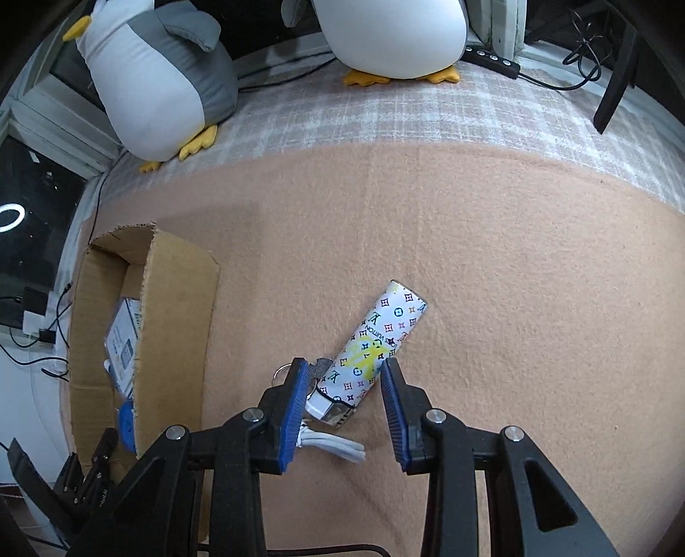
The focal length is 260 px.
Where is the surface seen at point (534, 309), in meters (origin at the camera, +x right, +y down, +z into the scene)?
(0.105, 0.007, 0.118)

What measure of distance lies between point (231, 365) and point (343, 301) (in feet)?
0.288

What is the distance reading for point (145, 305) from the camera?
0.111m

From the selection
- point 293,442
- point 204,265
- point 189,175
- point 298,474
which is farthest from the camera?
point 189,175

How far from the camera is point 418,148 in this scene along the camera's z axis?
15.5 cm

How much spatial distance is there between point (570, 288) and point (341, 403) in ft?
0.482

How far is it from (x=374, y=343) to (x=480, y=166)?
0.132m

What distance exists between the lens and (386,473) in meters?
0.123

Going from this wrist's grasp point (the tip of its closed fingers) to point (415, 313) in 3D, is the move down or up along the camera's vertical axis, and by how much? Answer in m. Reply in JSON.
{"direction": "up", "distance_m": 0.028}

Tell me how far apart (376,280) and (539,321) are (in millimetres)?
97

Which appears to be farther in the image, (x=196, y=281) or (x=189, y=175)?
(x=189, y=175)

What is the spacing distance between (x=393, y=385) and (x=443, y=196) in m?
0.114

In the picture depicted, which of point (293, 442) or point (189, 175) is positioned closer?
point (293, 442)

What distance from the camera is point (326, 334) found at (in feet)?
0.487

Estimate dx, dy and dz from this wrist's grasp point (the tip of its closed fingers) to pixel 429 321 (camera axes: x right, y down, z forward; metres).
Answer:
(0.044, -0.024, 0.005)

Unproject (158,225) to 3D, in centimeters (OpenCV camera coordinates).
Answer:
(-19.6, -7.5, 22.1)

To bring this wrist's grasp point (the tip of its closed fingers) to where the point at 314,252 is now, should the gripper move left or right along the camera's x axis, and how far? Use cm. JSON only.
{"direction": "left", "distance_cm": 1.9}

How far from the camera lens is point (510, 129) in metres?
0.141

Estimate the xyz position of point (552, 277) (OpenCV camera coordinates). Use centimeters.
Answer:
(12.0, -1.1, 11.7)

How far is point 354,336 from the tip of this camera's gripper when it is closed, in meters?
0.018

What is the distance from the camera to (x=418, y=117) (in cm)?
16.3

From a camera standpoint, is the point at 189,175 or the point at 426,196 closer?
the point at 426,196

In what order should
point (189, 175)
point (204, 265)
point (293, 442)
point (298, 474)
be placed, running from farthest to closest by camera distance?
point (189, 175)
point (204, 265)
point (298, 474)
point (293, 442)

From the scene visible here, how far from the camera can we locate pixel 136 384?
0.102 metres

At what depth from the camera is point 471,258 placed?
0.439ft

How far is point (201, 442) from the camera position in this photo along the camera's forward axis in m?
0.065

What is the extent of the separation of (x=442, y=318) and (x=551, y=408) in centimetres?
8.7
